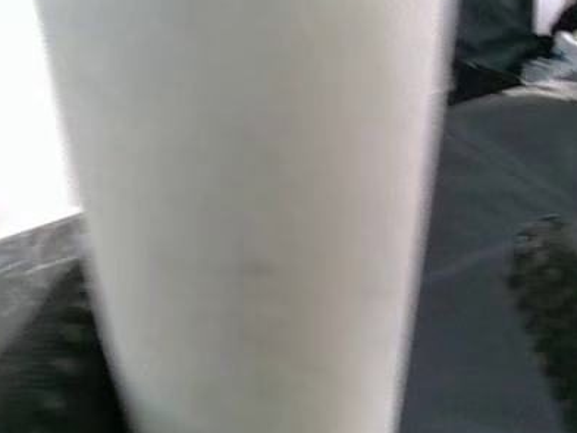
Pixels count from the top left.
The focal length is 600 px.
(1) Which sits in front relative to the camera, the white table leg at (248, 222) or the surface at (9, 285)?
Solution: The white table leg at (248, 222).
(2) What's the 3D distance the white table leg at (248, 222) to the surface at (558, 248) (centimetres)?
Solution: Approximately 5.0 cm.
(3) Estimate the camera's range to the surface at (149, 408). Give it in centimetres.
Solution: Approximately 6.3 cm.
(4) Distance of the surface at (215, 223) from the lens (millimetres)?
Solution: Approximately 54 mm.
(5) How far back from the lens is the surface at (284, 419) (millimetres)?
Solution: Approximately 61 mm.
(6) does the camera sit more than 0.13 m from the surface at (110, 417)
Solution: No.
